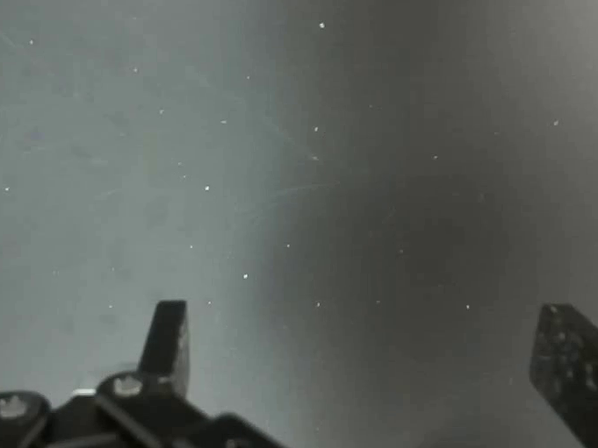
Q: I need the actual distance from the surface at (158, 33) to the surface at (94, 426), not the on-screen one. Answer in cm. Round it.
A: 31 cm
Q: What distance separates the surface at (244, 281) from the camera, in cm? Round it.
A: 38 cm
Q: What is the distance between the surface at (485, 396) and the surface at (111, 144), measured point to point, in cm? Round it.
A: 26 cm
